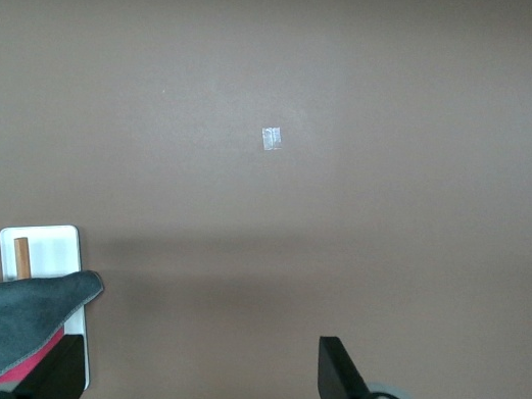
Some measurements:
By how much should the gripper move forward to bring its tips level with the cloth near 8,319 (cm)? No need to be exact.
27 cm ahead.
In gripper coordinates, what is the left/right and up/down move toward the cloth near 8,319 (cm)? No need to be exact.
The gripper should go 24 cm to the left and 10 cm down.
